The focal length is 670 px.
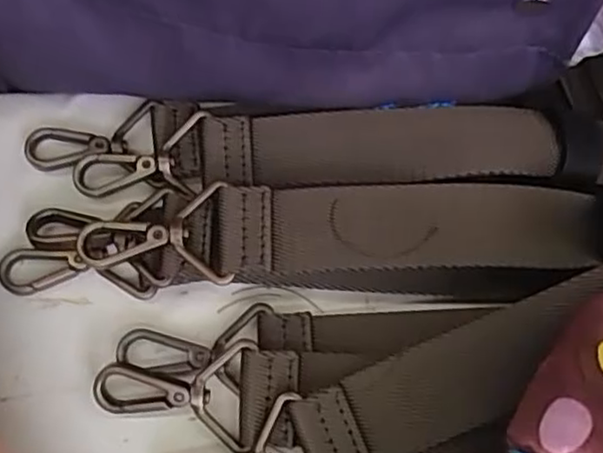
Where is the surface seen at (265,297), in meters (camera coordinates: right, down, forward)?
(-0.015, 0.030, 0.283)

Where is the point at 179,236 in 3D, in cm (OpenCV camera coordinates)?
(-4.8, 0.4, 26.4)

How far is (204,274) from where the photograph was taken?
26.2 centimetres

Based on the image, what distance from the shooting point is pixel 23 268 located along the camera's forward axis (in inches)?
10.92

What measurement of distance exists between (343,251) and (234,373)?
6.4cm

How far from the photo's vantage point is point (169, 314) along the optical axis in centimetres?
27.6

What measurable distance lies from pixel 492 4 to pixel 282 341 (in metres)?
0.147

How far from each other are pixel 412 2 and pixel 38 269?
0.183m

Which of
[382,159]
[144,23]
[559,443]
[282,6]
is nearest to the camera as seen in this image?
[559,443]

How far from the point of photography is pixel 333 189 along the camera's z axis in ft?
0.900

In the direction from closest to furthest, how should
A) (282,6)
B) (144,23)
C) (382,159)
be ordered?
1. (282,6)
2. (144,23)
3. (382,159)

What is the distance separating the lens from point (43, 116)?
0.299 m

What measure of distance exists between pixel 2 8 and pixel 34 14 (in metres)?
0.013

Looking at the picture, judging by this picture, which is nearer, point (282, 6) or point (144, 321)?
point (282, 6)

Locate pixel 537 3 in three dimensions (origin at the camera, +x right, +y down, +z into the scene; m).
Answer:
(0.083, -0.079, 0.241)

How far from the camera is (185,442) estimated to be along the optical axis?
10.16 inches

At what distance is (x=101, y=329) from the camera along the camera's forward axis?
10.68 inches

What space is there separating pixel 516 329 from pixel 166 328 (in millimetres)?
138

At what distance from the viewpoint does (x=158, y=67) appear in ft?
0.886

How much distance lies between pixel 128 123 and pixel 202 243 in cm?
7.2

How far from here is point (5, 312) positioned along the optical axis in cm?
27.0

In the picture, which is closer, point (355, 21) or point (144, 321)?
point (355, 21)

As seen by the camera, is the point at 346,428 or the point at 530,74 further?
the point at 530,74
